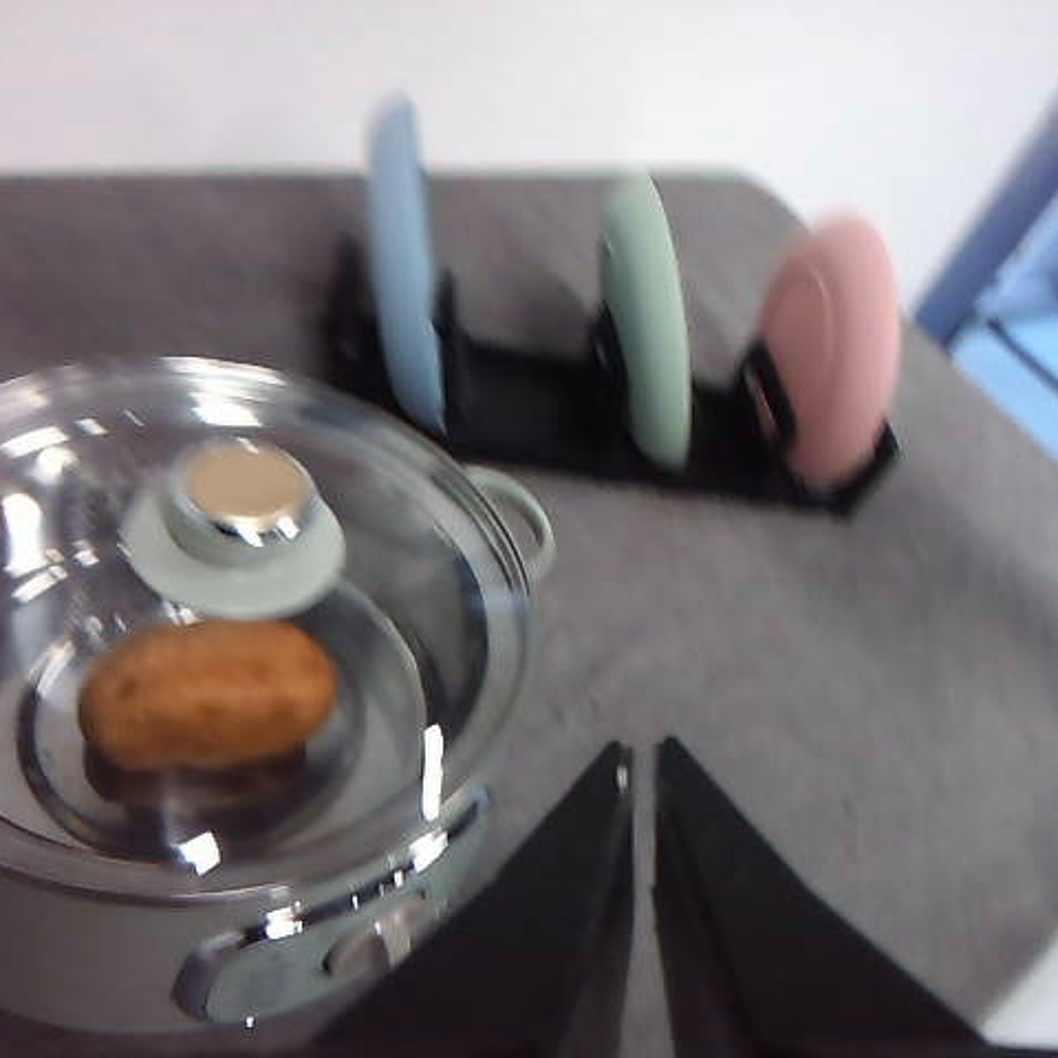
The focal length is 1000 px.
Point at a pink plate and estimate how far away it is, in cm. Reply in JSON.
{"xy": [832, 344], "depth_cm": 67.8}
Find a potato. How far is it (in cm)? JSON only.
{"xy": [206, 695], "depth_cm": 38.9}
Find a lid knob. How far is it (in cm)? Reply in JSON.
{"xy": [245, 499], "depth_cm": 33.5}
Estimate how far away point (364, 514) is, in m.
0.480
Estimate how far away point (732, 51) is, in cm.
106.5
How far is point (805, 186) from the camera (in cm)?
134.5
